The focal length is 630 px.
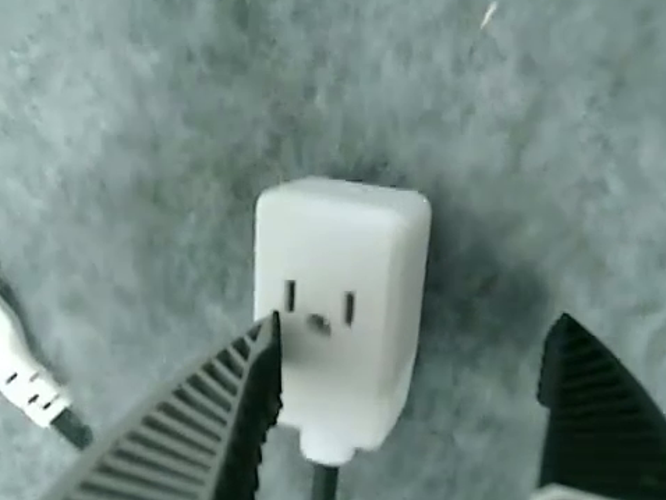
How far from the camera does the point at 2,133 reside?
0.157 m

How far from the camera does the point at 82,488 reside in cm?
8.2

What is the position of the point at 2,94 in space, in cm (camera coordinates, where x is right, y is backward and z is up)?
(-8.1, -15.5, 3.8)

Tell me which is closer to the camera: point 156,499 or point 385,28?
point 156,499

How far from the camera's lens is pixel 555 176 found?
0.122 metres

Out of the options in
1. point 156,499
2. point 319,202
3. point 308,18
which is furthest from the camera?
point 308,18

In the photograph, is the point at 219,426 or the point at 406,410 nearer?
the point at 219,426

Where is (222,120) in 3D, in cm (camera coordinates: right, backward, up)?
(-2.5, -14.0, 2.9)

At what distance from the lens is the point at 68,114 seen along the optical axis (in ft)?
0.494

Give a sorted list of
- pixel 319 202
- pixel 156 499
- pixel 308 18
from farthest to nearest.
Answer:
pixel 308 18, pixel 319 202, pixel 156 499

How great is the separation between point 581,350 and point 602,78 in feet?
0.168

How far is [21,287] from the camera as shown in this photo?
0.163 m

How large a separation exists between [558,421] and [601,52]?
0.227 feet

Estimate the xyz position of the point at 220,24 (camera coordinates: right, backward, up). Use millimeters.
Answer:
(-24, -136, 49)

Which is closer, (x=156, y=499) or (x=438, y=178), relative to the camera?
(x=156, y=499)

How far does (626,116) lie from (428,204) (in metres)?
0.040

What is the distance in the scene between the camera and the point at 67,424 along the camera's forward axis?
0.165 m

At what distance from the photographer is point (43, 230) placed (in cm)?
15.8

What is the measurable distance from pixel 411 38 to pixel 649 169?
53 mm

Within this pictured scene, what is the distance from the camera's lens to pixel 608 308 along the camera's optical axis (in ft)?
0.406

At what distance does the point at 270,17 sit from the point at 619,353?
0.326 ft

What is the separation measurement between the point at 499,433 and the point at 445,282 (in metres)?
0.034

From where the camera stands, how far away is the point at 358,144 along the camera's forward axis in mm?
132
